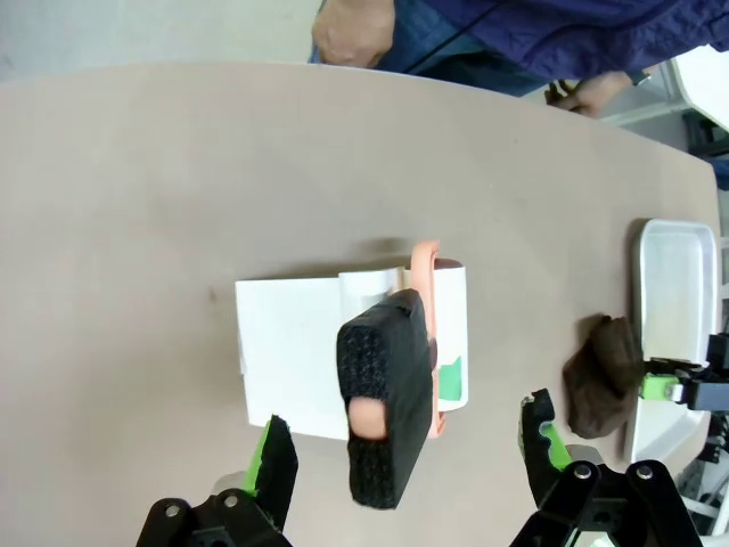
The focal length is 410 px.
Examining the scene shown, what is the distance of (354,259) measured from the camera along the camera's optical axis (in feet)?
0.853

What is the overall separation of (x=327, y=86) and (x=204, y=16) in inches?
35.84

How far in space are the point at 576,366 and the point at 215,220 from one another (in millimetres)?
337

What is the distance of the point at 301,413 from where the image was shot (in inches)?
8.99

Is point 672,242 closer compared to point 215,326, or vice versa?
point 215,326

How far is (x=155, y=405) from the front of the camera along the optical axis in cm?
22.2

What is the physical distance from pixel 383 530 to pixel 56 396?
253mm

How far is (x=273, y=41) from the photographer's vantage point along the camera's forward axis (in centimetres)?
95.9

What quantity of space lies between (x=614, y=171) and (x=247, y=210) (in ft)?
1.213

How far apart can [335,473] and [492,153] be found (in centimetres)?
26.4

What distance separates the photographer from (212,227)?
0.754 ft

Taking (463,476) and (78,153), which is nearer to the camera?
(78,153)

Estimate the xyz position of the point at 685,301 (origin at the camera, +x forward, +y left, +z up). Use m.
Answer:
(0.454, -0.467, -0.027)

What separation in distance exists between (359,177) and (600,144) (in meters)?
0.277

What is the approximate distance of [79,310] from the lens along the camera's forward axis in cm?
20.2

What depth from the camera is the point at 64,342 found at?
0.653 feet

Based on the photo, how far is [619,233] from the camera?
1.224 feet

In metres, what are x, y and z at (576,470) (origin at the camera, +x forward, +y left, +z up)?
(0.082, -0.053, -0.045)

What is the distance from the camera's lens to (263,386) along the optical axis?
234 mm

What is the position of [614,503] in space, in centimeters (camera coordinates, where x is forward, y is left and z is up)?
(7.2, -5.9, -5.1)

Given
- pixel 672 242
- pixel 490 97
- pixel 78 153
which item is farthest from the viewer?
pixel 672 242

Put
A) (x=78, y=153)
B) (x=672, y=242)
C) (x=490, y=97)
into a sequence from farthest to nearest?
(x=672, y=242) → (x=490, y=97) → (x=78, y=153)

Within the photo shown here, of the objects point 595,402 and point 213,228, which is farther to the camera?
point 595,402
